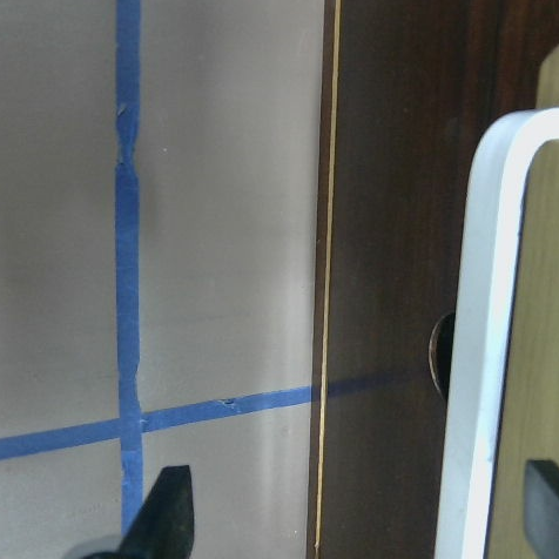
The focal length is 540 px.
Prompt: To get the tool pointing straight at the white handle at pixel (x=511, y=142), which way do I go and by how much?
a. 35 mm left, 93 mm down
b. 35 mm left, 93 mm up
c. 35 mm right, 93 mm down
d. 35 mm right, 93 mm up
Response: d. 35 mm right, 93 mm up

